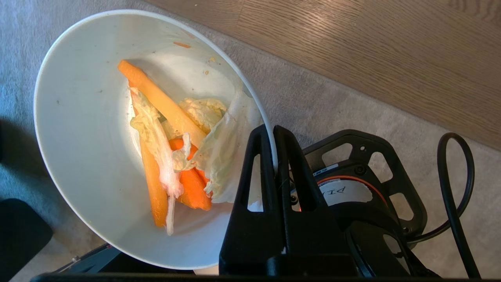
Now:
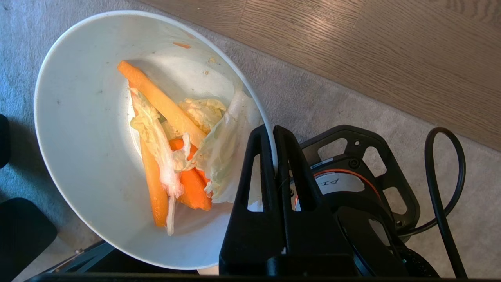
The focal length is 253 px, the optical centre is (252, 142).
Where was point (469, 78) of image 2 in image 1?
[470, 78]
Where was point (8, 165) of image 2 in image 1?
[0, 165]
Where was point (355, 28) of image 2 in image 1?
[356, 26]
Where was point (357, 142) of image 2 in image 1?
[362, 147]
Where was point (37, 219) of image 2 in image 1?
[31, 220]
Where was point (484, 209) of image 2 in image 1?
[482, 208]
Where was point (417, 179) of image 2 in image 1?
[417, 179]
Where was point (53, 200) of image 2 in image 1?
[47, 201]
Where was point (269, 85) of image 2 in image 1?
[268, 84]
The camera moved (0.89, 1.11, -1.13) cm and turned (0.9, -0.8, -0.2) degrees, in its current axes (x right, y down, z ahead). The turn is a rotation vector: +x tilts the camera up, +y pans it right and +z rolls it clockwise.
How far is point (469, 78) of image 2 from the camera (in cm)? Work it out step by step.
In image 1: (470, 78)
Lens distortion: small
Without the rotation = (470, 78) rotated by (-0.9, 0.8, 0.2) degrees = (476, 82)
Parallax in x = 476 - 469 = 7 px, too small to triangulate
Depth by eye ≈ 68.5 cm
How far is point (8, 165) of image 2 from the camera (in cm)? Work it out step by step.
In image 1: (0, 165)
Lens distortion: small
Without the rotation = (0, 165) rotated by (-0.9, 0.8, 0.2) degrees = (6, 168)
Parallax in y = 168 - 165 = 3 px, too small to triangulate
Depth by eye ≈ 104.9 cm
